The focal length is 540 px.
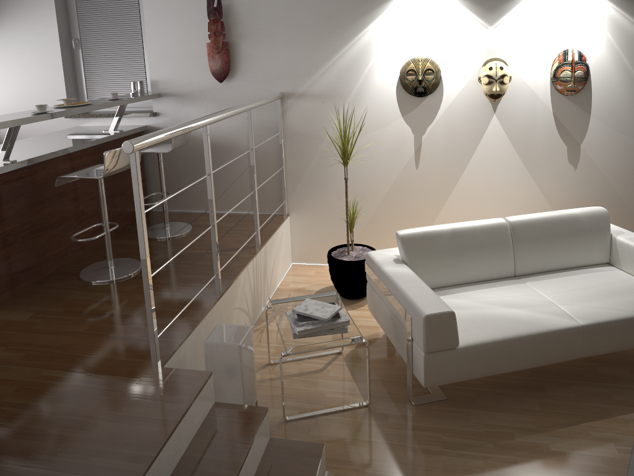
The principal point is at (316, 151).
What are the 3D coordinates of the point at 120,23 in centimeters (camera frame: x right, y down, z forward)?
(-175, -113, 482)

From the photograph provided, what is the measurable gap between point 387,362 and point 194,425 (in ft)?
4.43

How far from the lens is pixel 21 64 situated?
16.2ft

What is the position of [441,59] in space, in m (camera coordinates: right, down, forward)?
(0.96, -0.71, 4.17)

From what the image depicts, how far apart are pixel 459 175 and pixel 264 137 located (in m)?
1.63

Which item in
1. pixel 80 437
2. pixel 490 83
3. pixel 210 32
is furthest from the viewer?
pixel 210 32

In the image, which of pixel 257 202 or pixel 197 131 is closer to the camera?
pixel 257 202

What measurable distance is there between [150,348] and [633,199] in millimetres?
3568

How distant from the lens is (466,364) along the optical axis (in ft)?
8.78

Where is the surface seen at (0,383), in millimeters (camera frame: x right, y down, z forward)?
(-1395, 1026, 2392)

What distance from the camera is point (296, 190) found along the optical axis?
462 cm

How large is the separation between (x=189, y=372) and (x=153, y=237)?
193 cm

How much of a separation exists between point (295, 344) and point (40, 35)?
3753mm

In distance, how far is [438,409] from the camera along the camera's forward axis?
9.13ft

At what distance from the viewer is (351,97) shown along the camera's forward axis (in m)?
4.37

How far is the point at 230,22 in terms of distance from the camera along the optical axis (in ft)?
14.6

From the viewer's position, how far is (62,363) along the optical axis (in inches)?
99.7

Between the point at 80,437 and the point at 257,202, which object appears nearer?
the point at 80,437

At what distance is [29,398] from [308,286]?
7.57 ft

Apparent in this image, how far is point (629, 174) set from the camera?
159 inches

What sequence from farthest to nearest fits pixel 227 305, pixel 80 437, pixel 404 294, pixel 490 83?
pixel 490 83 > pixel 227 305 > pixel 404 294 > pixel 80 437

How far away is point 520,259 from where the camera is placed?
338cm
